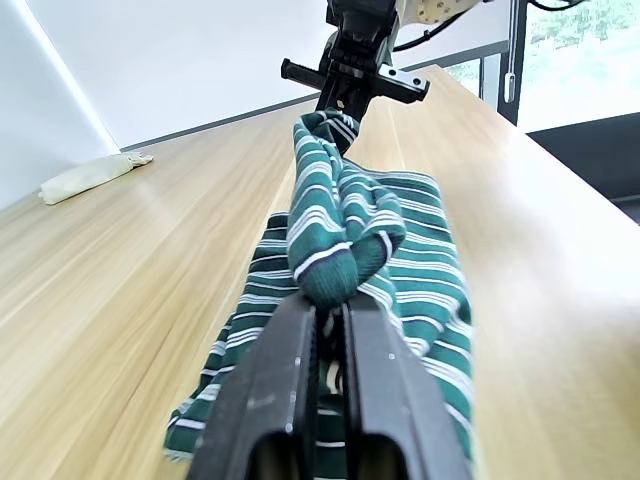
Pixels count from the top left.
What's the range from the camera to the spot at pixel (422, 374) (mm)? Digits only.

61

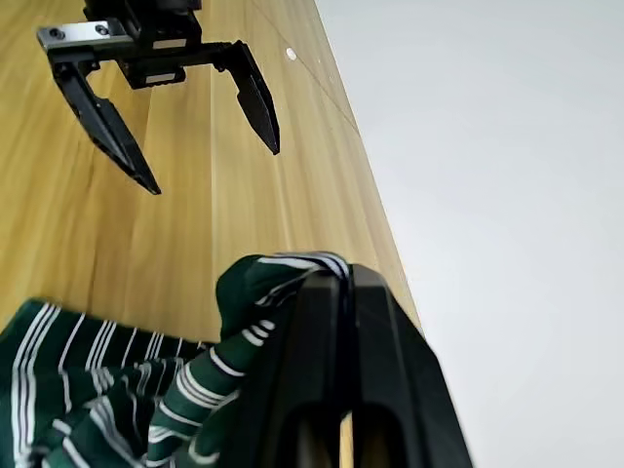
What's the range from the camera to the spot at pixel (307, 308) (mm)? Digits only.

69

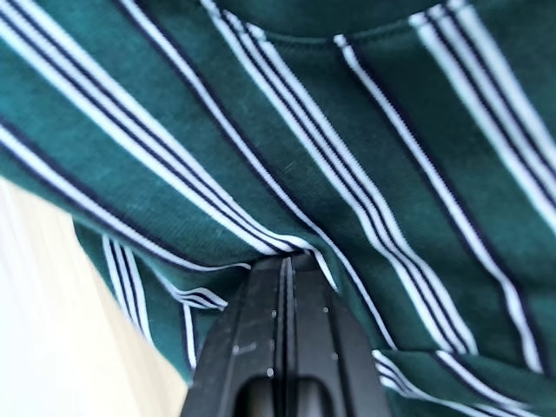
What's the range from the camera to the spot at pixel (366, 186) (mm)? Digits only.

78

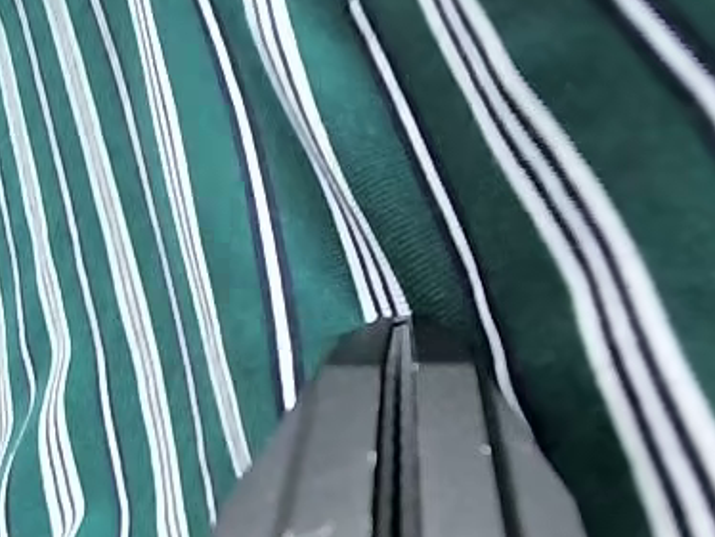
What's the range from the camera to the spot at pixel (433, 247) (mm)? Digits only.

93

